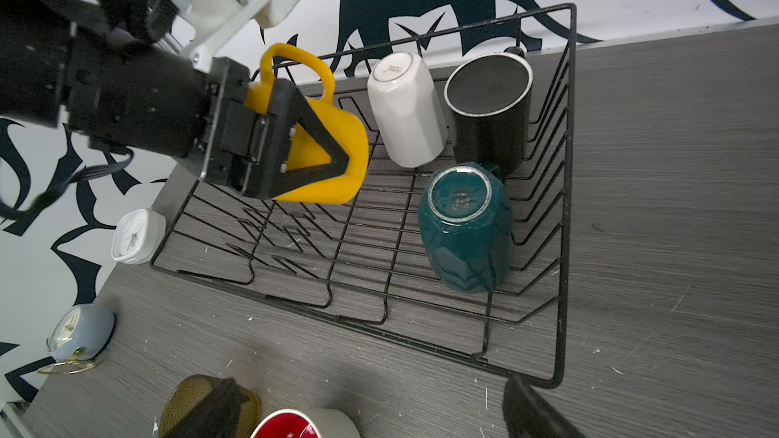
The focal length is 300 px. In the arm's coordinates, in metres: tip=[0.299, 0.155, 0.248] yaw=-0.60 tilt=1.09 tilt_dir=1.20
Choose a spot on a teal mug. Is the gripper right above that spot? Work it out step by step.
Teal mug: at (464, 207)
Spot straight below the gripper: (472, 414)
Gap right in the picture ≈ 0.035 m, after correcting for the viewing angle (in raw pixels, the point is left of the landing spot)
Gap up in the picture ≈ 0.120 m
Picture right, in the arm's axes = (cos(yaw), sin(yaw)) = (cos(-0.60), sin(-0.60)) = (0.825, -0.565)
Picture up, in the arm's axes = (-sin(yaw), cos(yaw)) = (0.565, 0.825)
Move = gap right * picture right + gap up * picture up = 0.035 * (0.825, -0.565) + 0.120 * (0.565, 0.825) = (0.097, 0.079) m
Goal = tip + move = (0.299, 0.155) + (0.097, 0.079) = (0.396, 0.234) m
Length of the move = sqrt(0.097^2 + 0.079^2) = 0.125 m
Lined up (within 0.02 m)? 0.125 >= 0.02, so no
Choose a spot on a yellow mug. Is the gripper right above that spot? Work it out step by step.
Yellow mug: at (334, 190)
Spot straight below the gripper: (472, 414)
Gap right in the picture ≈ -0.063 m
Gap up in the picture ≈ 0.147 m
Picture right, in the arm's axes = (cos(yaw), sin(yaw)) = (cos(-0.60), sin(-0.60)) = (0.825, -0.565)
Picture up, in the arm's axes = (-sin(yaw), cos(yaw)) = (0.565, 0.825)
Move = gap right * picture right + gap up * picture up = -0.063 * (0.825, -0.565) + 0.147 * (0.565, 0.825) = (0.031, 0.157) m
Goal = tip + move = (0.299, 0.155) + (0.031, 0.157) = (0.330, 0.312) m
Length of the move = sqrt(0.031^2 + 0.157^2) = 0.160 m
Lined up (within 0.02 m)? 0.160 >= 0.02, so no
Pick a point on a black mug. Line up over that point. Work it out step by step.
Black mug: at (488, 87)
Spot straight below the gripper: (472, 414)
Gap right in the picture ≈ 0.077 m
Gap up in the picture ≈ 0.247 m
Picture right, in the arm's axes = (cos(yaw), sin(yaw)) = (cos(-0.60), sin(-0.60)) = (0.825, -0.565)
Picture up, in the arm's axes = (-sin(yaw), cos(yaw)) = (0.565, 0.825)
Move = gap right * picture right + gap up * picture up = 0.077 * (0.825, -0.565) + 0.247 * (0.565, 0.825) = (0.203, 0.160) m
Goal = tip + move = (0.299, 0.155) + (0.203, 0.160) = (0.502, 0.315) m
Length of the move = sqrt(0.203^2 + 0.160^2) = 0.258 m
Lined up before moving (within 0.02 m)? 0.258 >= 0.02, so no
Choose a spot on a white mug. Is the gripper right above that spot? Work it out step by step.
White mug: at (402, 94)
Spot straight below the gripper: (472, 414)
Gap right in the picture ≈ -0.005 m
Gap up in the picture ≈ 0.269 m
Picture right, in the arm's axes = (cos(yaw), sin(yaw)) = (cos(-0.60), sin(-0.60)) = (0.825, -0.565)
Picture up, in the arm's axes = (-sin(yaw), cos(yaw)) = (0.565, 0.825)
Move = gap right * picture right + gap up * picture up = -0.005 * (0.825, -0.565) + 0.269 * (0.565, 0.825) = (0.148, 0.225) m
Goal = tip + move = (0.299, 0.155) + (0.148, 0.225) = (0.447, 0.380) m
Length of the move = sqrt(0.148^2 + 0.225^2) = 0.269 m
Lined up (within 0.02 m)? 0.269 >= 0.02, so no
